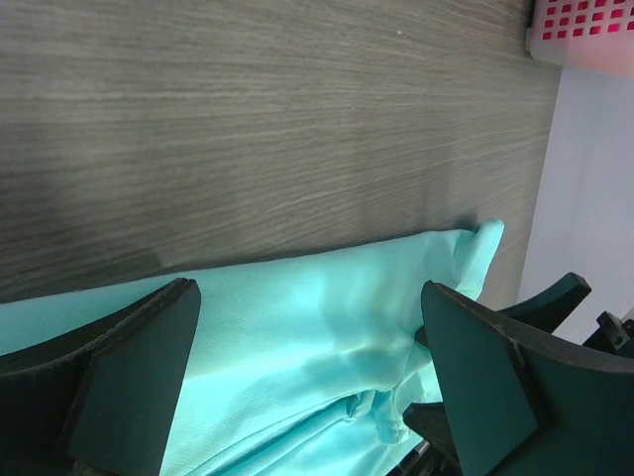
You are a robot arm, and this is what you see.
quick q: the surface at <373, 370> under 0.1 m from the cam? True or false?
false
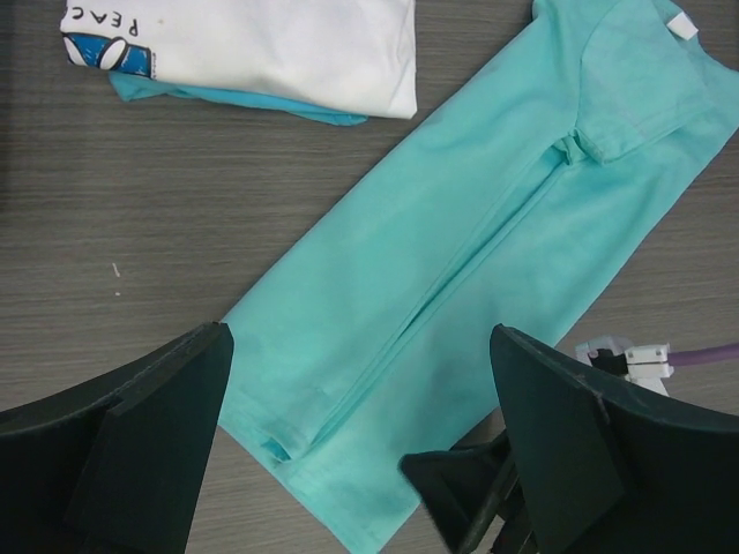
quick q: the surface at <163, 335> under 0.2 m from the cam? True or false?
false
